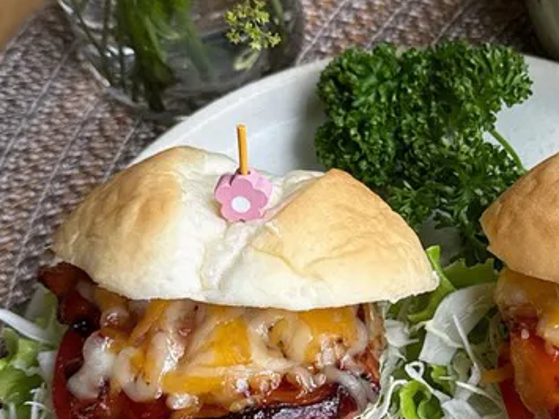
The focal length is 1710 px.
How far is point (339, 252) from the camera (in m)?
0.394
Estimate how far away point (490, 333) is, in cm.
42.8
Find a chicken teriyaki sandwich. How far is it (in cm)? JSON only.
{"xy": [205, 385], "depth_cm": 39.5}
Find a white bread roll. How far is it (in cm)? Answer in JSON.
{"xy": [251, 255], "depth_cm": 38.9}
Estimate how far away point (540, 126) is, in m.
0.468
